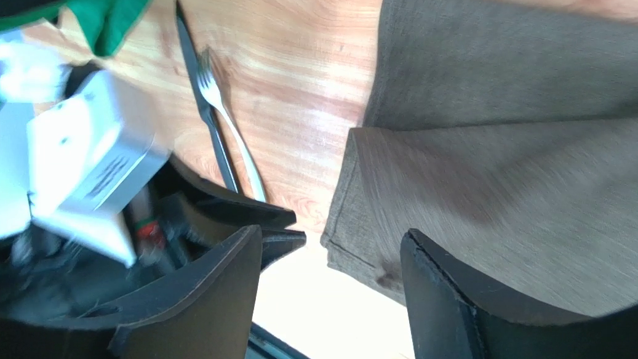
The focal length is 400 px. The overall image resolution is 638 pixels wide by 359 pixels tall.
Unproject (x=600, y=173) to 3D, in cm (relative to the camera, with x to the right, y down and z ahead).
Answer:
(16.8, -0.3, 23.0)

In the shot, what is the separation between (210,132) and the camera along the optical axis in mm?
405

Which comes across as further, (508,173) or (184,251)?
(508,173)

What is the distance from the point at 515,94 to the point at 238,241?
20.5cm

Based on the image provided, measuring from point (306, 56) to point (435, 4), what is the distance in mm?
110

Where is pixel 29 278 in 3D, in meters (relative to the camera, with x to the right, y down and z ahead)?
(-0.135, 0.046, 0.187)

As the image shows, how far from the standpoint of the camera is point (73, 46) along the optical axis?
0.52 metres

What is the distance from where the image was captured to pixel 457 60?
261 mm

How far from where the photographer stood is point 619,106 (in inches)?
8.54

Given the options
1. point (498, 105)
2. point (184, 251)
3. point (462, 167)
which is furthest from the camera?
point (462, 167)

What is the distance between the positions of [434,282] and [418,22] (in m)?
0.22

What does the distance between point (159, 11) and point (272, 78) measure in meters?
0.16

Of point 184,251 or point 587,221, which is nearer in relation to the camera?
point 184,251

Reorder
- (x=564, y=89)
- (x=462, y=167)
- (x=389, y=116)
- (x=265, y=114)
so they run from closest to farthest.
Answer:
(x=564, y=89) → (x=462, y=167) → (x=389, y=116) → (x=265, y=114)

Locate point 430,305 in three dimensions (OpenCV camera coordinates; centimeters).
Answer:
(2.8, 3.2, 9.9)

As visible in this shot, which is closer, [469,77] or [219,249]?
[219,249]

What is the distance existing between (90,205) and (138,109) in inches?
1.92

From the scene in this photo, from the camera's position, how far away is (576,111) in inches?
9.02

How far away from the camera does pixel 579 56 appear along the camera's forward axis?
0.729ft

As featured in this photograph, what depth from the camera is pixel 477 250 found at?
11.22 inches

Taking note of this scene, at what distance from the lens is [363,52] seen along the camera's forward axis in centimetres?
29.6

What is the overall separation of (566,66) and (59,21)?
578 mm

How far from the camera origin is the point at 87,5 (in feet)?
1.49
